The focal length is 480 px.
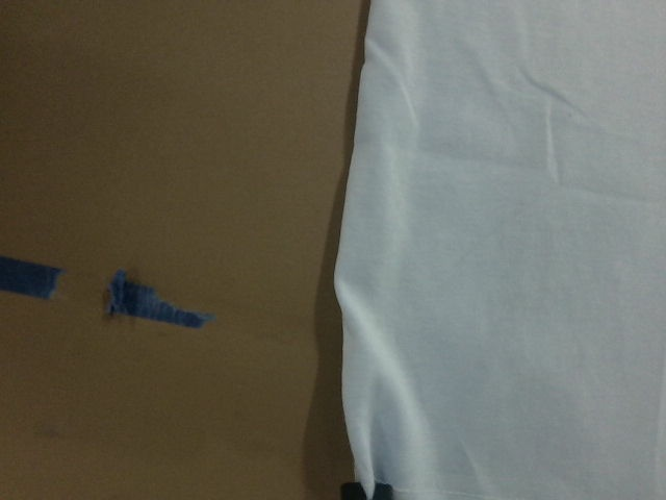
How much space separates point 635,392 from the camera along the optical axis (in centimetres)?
18.5

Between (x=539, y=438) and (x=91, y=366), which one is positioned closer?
(x=91, y=366)

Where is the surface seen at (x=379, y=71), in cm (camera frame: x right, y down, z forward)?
(1.7, -6.6, 17.7)

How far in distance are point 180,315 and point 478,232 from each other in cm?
10.9

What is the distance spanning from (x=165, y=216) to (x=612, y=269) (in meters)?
0.167

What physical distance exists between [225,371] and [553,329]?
0.394 ft

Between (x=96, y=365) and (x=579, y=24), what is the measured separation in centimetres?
21.9

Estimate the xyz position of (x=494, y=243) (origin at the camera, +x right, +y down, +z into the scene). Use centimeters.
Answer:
(6.0, -0.4, 18.0)

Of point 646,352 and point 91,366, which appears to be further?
point 646,352

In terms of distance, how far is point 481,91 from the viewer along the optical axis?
18.4cm

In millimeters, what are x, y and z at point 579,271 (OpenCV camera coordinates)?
(94, 7, 185)

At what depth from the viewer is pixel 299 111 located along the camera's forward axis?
17.0 cm

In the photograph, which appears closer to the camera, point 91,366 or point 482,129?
point 91,366

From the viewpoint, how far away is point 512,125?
18.5 cm

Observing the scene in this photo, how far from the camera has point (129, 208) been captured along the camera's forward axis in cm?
15.7

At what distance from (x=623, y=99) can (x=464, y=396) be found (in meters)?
0.136

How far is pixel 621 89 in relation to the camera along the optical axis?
196 millimetres

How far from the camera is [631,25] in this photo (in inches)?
7.85

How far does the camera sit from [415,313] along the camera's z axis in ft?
0.562

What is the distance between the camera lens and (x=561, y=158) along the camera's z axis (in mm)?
188

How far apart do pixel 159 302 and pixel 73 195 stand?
4.4 centimetres
